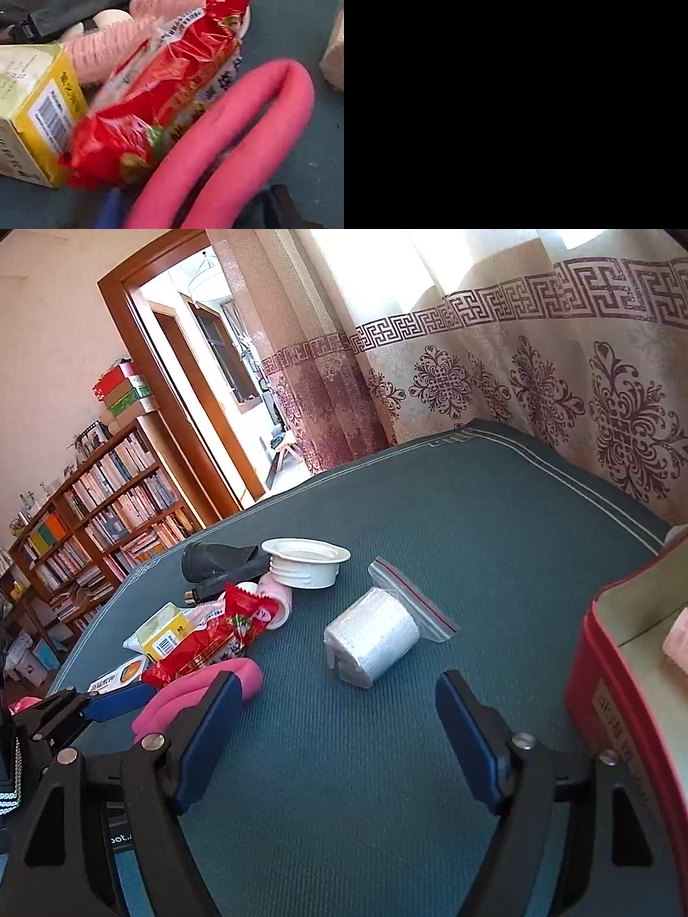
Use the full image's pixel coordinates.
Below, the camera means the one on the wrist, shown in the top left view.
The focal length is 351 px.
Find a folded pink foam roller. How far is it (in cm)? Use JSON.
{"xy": [215, 185], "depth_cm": 10.3}
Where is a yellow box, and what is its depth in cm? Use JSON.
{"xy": [21, 111], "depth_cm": 11.5}
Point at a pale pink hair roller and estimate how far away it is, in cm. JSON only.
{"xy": [107, 48], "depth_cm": 16.3}
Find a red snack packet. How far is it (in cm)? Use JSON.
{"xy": [164, 99], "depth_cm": 12.7}
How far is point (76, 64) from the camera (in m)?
0.160
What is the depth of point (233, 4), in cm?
15.1
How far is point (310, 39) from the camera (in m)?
0.212
